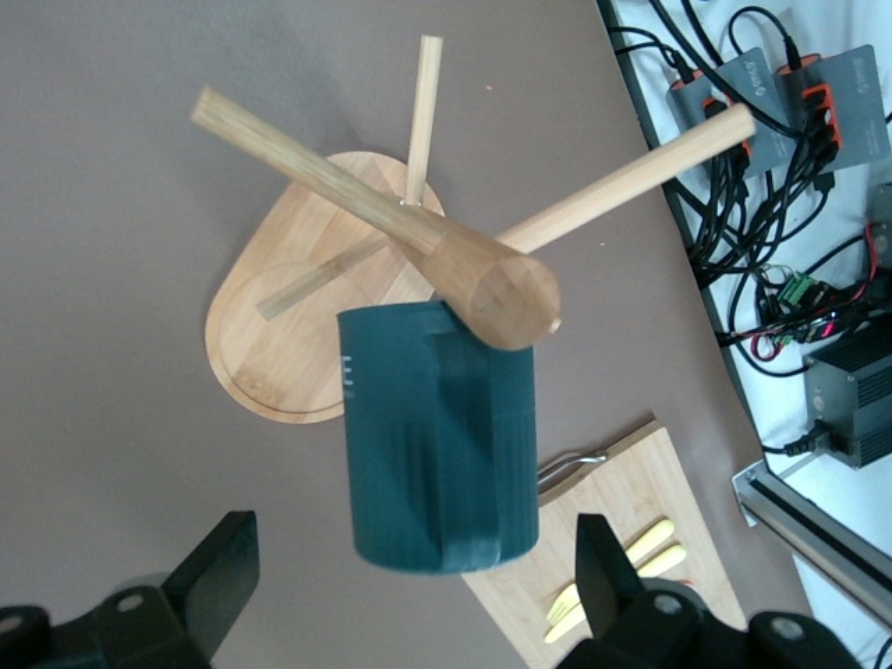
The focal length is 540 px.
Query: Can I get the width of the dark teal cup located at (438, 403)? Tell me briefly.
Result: About 2.7 inches across.
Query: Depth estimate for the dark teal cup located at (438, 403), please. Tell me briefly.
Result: It's 7.1 inches away.
